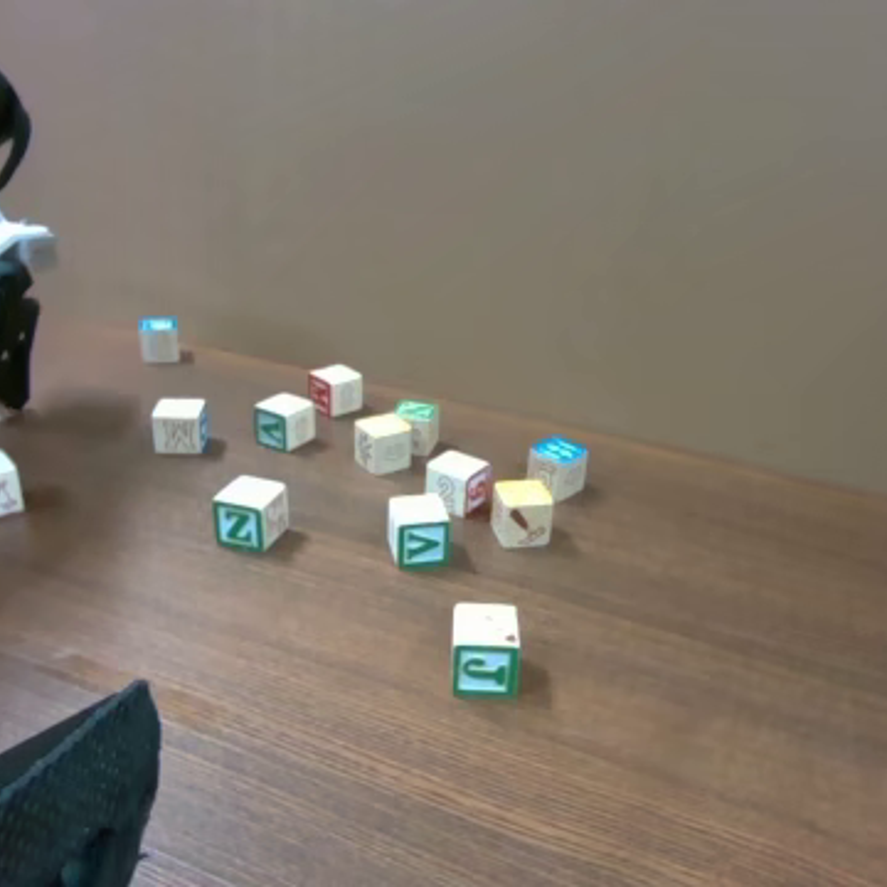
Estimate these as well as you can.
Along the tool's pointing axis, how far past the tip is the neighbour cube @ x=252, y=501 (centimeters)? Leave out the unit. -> 31.6
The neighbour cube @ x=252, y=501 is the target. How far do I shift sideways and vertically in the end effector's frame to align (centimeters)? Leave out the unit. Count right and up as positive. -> [-16.4, -14.3]
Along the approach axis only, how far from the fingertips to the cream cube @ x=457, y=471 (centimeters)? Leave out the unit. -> 37.5
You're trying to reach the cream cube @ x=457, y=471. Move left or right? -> left
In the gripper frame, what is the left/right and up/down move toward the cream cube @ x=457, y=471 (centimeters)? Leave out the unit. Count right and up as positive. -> [-5.7, -15.4]
